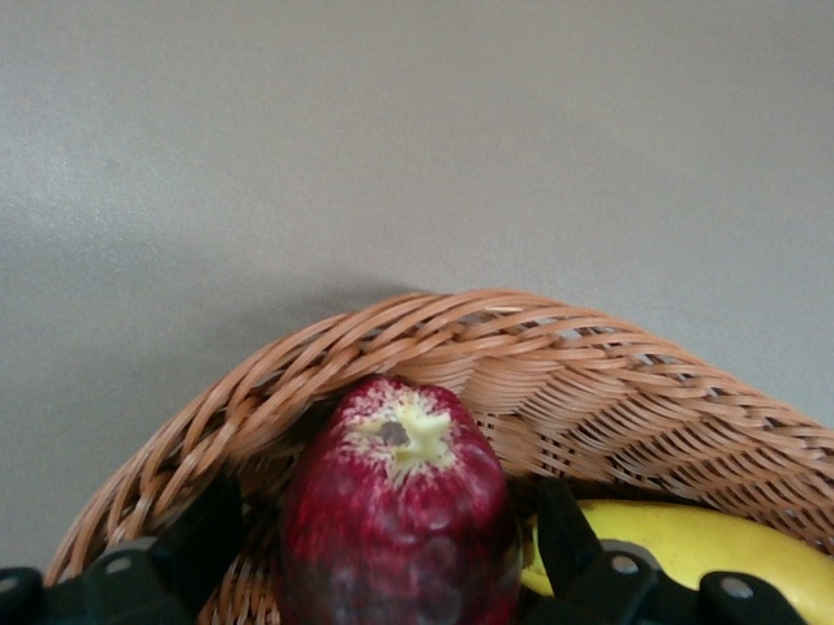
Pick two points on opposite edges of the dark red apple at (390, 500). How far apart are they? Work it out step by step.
Actual size ~ 5.6 cm
Edge pixels: (283, 500), (508, 500)
Apparent size = 508 - 283 = 225 px
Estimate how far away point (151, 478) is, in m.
0.119
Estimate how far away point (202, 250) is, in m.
0.184
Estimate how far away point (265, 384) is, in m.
0.125
